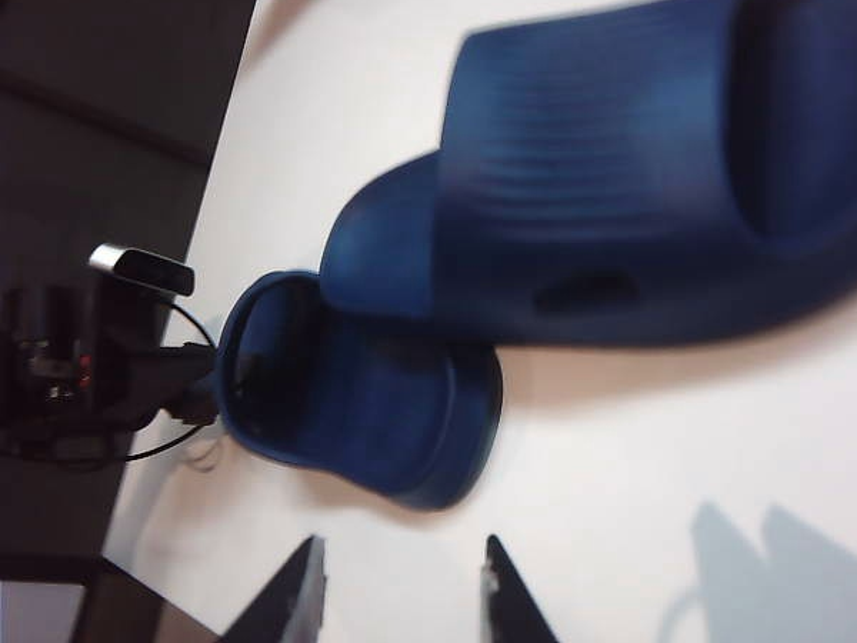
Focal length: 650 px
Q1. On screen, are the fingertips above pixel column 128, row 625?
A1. Yes.

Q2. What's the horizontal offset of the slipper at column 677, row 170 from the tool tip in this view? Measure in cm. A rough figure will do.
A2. Close to 7 centimeters to the right.

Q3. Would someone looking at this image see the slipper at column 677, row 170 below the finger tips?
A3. No.

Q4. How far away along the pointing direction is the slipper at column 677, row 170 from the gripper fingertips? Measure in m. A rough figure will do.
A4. It's 0.12 meters.

